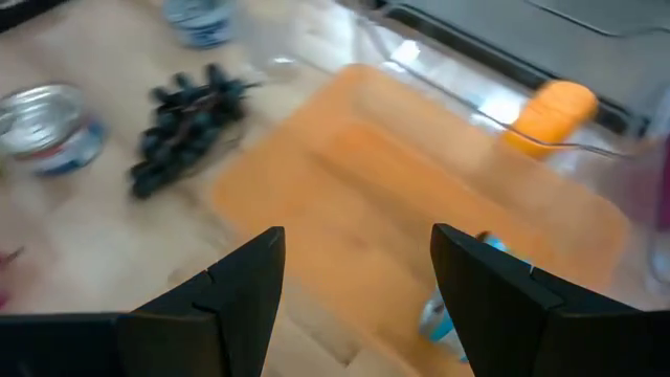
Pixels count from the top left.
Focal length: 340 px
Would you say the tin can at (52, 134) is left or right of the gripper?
Left
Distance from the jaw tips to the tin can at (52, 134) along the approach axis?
Approx. 0.201 m
